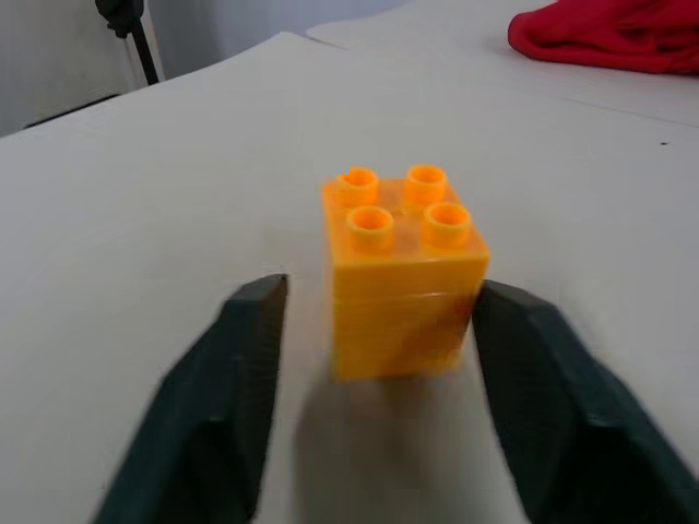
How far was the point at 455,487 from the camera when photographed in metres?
0.084

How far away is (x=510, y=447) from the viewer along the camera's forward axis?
8.0 cm

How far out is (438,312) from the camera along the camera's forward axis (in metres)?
0.092

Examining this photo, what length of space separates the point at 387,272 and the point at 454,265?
0.014 metres

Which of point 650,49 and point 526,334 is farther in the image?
point 650,49

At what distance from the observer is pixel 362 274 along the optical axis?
0.086 m

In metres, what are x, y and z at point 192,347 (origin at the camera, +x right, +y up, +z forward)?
(-0.026, -0.014, 0.072)

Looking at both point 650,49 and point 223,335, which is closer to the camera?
point 223,335

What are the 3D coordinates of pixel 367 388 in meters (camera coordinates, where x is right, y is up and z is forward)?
(0.004, -0.030, 0.102)

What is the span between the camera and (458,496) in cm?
8.2

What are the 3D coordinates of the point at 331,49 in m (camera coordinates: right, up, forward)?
(-0.014, 0.167, 0.332)

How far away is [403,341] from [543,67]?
0.961 ft

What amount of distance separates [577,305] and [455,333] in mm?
47

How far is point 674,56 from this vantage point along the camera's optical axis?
284 mm

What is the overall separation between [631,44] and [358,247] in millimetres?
318

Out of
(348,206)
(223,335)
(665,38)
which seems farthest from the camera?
(665,38)

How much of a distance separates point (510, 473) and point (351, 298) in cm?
4.5

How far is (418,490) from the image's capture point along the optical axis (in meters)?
0.085

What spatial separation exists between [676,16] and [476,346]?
0.308 meters

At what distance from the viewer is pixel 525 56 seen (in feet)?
1.071

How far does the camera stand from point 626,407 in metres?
0.062

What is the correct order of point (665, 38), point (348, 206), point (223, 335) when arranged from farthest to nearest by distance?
point (665, 38) > point (348, 206) > point (223, 335)
